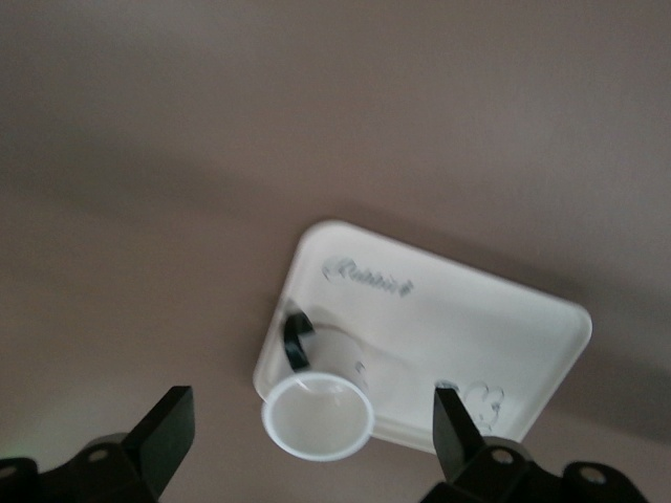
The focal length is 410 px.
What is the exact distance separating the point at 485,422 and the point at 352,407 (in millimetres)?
163

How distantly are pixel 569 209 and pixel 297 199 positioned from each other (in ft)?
0.822

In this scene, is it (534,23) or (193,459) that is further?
(193,459)

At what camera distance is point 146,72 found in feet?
1.095

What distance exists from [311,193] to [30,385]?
38.1cm

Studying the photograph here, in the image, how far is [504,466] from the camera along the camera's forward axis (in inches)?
3.92

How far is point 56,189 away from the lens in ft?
1.207

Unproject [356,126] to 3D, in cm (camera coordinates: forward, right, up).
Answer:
(34.8, 1.6, 11.1)

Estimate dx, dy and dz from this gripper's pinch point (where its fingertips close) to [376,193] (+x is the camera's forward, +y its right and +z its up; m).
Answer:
(0.204, 0.045, 0.119)

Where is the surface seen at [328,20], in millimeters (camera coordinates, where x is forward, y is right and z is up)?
(320, -8, 187)

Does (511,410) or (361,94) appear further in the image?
(511,410)

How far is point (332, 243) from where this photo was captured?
38.0 centimetres

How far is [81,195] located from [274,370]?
9.84 inches

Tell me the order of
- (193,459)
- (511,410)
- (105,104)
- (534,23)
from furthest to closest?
(193,459) → (511,410) → (105,104) → (534,23)

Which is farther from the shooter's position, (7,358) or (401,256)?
(7,358)

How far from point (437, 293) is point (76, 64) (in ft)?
1.232

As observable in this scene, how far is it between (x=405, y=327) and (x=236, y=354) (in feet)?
0.588

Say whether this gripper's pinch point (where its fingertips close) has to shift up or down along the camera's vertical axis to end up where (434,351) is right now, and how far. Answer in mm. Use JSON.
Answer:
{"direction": "down", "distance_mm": 38}

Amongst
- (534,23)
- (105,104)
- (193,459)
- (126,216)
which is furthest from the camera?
(193,459)

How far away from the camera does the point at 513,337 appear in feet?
1.367

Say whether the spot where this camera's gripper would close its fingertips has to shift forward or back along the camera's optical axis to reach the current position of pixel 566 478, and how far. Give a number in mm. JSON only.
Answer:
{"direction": "back", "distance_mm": 68}

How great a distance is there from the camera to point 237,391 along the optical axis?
0.446 metres

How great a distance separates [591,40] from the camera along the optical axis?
1.060 ft

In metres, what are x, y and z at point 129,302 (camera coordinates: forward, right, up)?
(0.408, -0.211, -0.047)

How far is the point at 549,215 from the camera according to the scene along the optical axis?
0.374 meters

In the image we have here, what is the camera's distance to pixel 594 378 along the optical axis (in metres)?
0.437

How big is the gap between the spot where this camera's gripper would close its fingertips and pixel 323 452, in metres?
0.237
